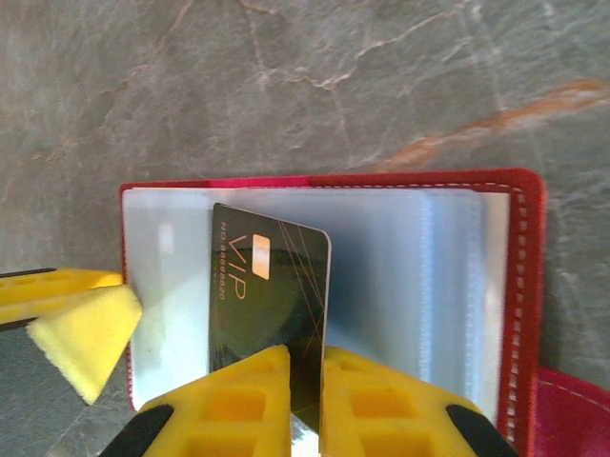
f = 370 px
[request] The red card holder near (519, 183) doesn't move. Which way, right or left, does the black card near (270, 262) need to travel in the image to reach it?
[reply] Right
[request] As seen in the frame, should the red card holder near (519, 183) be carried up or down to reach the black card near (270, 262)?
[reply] Down
